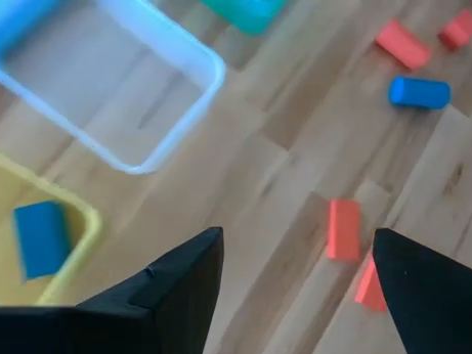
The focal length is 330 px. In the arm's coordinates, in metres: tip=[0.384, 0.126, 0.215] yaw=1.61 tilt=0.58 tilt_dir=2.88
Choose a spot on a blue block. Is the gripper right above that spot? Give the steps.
Blue block: at (42, 237)
Spot straight below the gripper: (243, 252)
Error right in the picture ≈ -0.170 m
Error up in the picture ≈ 0.012 m
Picture right, in the arm's axes = (cos(yaw), sin(yaw)) = (cos(1.61), sin(1.61)) = (-0.039, 0.999)
Picture up, in the arm's axes = (-sin(yaw), cos(yaw)) = (-0.999, -0.039)
Move = error right × picture right + error up × picture up = -0.170 × (-0.039, 0.999) + 0.012 × (-0.999, -0.039) = (-0.005, -0.170) m
Target = tip + move = (0.384, 0.126) + (-0.005, -0.170) = (0.379, -0.044) m
Distance to move = √((-0.005)² + (-0.170)²) = 0.170 m
Lined up (within 0.02 m)? 0.170 ≥ 0.02, so no
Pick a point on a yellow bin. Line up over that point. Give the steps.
Yellow bin: at (6, 221)
Spot straight below the gripper: (243, 252)
Error right in the picture ≈ -0.213 m
Error up in the picture ≈ 0.027 m
Picture right, in the arm's axes = (cos(yaw), sin(yaw)) = (cos(1.61), sin(1.61)) = (-0.039, 0.999)
Picture up, in the arm's axes = (-sin(yaw), cos(yaw)) = (-0.999, -0.039)
Move = error right × picture right + error up × picture up = -0.213 × (-0.039, 0.999) + 0.027 × (-0.999, -0.039) = (-0.019, -0.214) m
Target = tip + move = (0.384, 0.126) + (-0.019, -0.214) = (0.365, -0.088) m
Distance to move = √((-0.019)² + (-0.214)²) = 0.215 m
Lined up to begin with (within 0.02 m)? 0.215 ≥ 0.02, so no
